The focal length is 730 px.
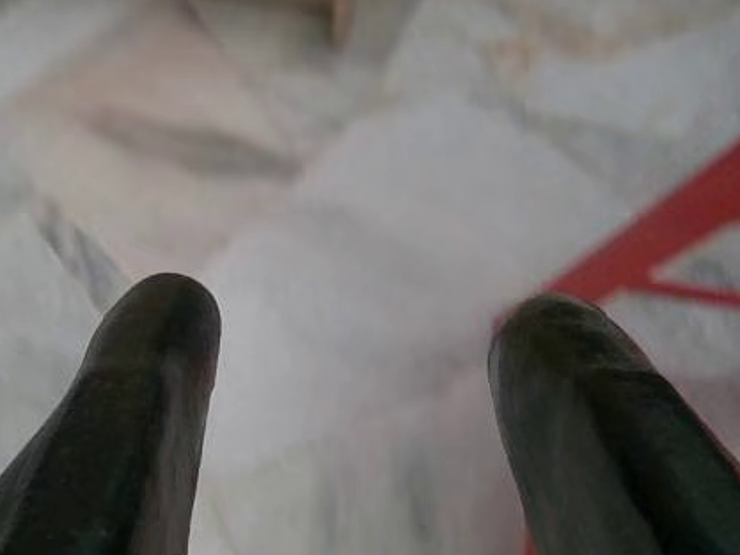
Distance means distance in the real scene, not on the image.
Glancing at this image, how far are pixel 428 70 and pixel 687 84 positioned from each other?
1.018ft

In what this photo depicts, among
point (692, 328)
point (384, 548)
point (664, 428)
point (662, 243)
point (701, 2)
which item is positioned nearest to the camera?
point (664, 428)

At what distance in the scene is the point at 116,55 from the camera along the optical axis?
84.8cm

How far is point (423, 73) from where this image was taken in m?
0.876

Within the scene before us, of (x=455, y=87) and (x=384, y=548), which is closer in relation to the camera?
(x=384, y=548)

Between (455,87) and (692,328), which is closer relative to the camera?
(692,328)

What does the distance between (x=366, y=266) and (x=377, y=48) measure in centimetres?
29.2

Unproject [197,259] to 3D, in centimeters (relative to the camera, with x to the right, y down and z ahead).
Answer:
(-18.1, -1.8, 74.8)

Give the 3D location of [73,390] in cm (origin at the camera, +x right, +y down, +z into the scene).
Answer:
(-3.0, 1.2, 7.1)

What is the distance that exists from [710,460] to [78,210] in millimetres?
782

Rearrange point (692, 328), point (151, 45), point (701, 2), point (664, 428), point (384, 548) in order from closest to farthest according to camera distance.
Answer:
point (664, 428)
point (384, 548)
point (692, 328)
point (151, 45)
point (701, 2)

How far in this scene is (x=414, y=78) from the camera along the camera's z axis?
87.2 centimetres

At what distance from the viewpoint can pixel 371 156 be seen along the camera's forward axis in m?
0.823

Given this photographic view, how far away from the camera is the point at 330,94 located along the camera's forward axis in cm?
85.3

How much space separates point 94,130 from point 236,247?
22.4cm

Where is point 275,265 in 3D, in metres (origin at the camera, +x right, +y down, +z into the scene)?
(-0.099, -0.012, 0.754)

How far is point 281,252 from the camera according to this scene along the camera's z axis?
2.498ft

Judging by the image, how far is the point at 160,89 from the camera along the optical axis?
2.736 feet

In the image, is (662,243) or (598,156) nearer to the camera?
(662,243)

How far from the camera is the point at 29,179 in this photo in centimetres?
77.4

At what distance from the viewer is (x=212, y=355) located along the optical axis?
0.103m

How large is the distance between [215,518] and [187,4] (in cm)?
61.6
